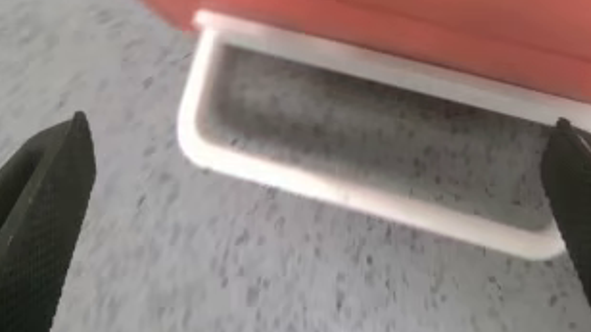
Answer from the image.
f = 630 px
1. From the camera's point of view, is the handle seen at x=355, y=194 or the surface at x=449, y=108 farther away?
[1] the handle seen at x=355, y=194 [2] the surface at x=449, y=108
2
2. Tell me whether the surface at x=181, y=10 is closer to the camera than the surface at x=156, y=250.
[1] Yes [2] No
1
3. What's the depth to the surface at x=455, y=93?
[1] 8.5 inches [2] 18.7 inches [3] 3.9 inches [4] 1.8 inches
1
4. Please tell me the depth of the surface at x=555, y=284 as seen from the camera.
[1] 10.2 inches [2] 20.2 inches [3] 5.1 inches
1
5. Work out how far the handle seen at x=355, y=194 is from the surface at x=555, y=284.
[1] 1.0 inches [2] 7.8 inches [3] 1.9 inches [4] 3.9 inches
4
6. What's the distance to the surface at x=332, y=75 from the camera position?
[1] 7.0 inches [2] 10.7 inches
2
